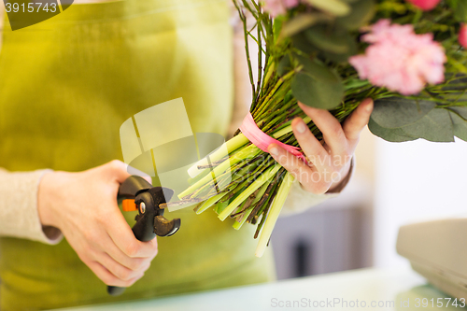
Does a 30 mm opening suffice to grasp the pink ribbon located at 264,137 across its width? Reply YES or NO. YES.
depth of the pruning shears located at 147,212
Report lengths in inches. 16.4 in.
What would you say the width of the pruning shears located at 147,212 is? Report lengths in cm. 5.8 cm.
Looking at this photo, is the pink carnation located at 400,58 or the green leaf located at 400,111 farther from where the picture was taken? The green leaf.
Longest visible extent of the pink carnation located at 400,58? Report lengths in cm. 6.1 cm.
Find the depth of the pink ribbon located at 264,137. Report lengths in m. 0.381 m.
